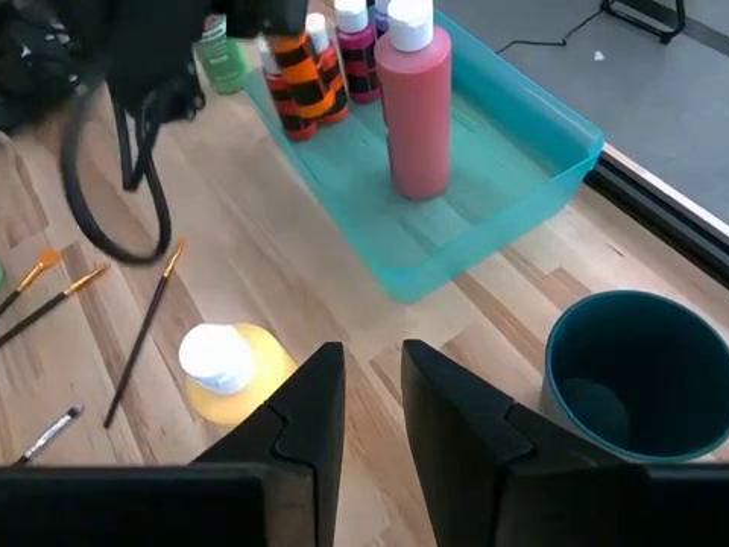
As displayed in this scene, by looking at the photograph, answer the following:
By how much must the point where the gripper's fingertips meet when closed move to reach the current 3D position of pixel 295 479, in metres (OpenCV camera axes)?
(-0.010, 0.001, -0.063)

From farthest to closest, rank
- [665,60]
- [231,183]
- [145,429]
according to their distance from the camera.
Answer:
1. [665,60]
2. [231,183]
3. [145,429]

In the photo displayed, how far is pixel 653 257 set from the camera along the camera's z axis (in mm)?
375

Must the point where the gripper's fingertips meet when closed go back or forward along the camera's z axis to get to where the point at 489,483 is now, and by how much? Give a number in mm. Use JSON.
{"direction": "back", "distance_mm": 47}

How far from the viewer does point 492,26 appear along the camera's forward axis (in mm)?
1745

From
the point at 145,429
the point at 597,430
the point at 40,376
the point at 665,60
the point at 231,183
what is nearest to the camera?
the point at 597,430

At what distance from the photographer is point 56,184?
503mm

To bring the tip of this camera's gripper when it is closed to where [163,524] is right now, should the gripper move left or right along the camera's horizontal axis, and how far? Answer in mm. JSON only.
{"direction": "left", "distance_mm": 18}

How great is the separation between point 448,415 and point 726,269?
1.201 ft

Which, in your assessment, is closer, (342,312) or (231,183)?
(342,312)

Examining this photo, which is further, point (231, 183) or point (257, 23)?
point (231, 183)

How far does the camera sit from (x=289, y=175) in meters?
0.462

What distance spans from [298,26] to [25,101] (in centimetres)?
46.4

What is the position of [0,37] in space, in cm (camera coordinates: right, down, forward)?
(-39.2, -25.5, 50.1)

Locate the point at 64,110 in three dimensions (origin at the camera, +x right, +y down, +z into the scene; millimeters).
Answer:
(-356, -194, 559)

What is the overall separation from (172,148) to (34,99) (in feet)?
0.667

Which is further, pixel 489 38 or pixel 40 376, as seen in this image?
pixel 489 38

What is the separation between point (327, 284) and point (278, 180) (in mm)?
126

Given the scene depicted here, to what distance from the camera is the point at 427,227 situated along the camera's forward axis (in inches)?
16.27

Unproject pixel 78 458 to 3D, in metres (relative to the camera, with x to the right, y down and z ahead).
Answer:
(-0.217, 0.140, 0.357)

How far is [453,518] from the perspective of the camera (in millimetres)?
76

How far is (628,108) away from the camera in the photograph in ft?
4.898

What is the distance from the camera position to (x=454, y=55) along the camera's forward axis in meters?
0.449

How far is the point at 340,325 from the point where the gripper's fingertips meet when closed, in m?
0.274

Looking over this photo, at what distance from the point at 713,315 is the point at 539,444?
1.176 feet

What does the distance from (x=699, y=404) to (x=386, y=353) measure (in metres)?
0.189

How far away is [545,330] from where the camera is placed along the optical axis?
1.179ft
